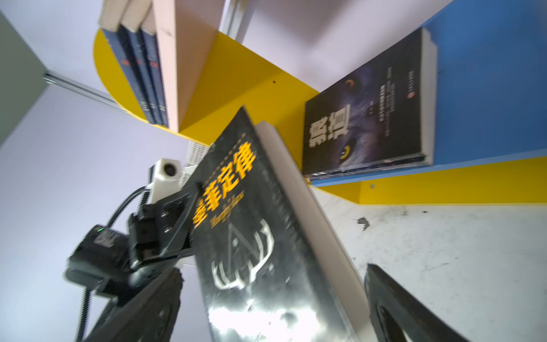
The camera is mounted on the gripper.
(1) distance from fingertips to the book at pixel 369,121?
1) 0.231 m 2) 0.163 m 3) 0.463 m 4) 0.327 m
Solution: 1)
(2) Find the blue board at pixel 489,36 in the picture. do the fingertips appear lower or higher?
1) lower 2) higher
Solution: 1)
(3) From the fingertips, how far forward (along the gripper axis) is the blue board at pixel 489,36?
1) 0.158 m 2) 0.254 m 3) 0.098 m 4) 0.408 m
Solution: 1)
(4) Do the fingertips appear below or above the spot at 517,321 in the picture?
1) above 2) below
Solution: 1)
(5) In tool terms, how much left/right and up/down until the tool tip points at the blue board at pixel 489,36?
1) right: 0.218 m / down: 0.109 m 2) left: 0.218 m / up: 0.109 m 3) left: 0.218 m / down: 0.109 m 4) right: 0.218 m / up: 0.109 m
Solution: 4)
